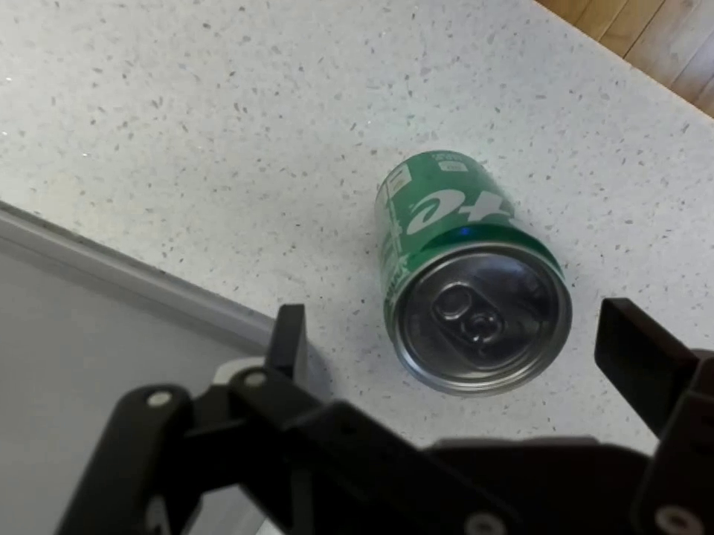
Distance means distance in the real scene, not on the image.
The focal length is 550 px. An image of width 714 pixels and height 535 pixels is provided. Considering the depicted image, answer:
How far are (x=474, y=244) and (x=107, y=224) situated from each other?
18.2 cm

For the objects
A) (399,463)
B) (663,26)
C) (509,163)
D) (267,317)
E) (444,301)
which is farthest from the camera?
(663,26)

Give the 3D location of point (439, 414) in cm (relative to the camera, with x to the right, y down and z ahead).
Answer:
(4.6, 8.3, 30.6)

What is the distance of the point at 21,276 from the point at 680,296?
0.325m

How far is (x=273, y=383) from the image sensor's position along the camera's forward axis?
11.4 centimetres

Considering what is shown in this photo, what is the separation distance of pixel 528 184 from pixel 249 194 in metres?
0.128

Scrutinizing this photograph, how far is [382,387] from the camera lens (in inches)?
11.69

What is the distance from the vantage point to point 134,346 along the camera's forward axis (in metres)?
0.278

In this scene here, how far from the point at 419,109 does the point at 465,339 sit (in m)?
0.118

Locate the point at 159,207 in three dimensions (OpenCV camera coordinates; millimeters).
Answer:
(-92, -28, 253)

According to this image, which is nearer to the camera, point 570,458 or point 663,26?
point 570,458

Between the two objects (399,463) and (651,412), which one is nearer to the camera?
(399,463)

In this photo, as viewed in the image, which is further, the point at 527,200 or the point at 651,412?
the point at 527,200

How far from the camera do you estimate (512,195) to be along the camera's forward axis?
9.98 inches

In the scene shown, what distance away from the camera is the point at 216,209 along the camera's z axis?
0.253 m

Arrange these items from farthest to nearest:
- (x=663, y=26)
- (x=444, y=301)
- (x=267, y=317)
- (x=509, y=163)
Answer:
(x=663, y=26) > (x=267, y=317) > (x=509, y=163) > (x=444, y=301)

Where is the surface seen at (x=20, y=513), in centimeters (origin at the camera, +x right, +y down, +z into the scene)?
(-20.3, 14.9, 32.6)

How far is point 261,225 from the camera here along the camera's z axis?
257 millimetres

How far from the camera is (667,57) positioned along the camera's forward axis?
3.826 ft

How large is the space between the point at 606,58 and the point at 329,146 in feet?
0.401

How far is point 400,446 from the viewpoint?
0.089m

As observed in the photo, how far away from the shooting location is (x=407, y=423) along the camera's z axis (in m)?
0.308
